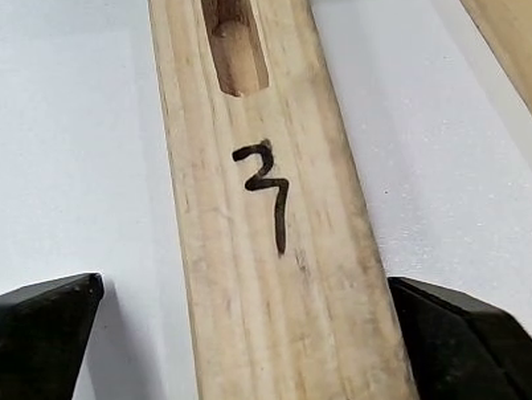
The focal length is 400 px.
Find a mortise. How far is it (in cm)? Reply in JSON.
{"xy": [228, 12], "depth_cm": 10.0}
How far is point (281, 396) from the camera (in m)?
0.072
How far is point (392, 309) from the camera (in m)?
0.074
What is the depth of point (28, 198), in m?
0.109
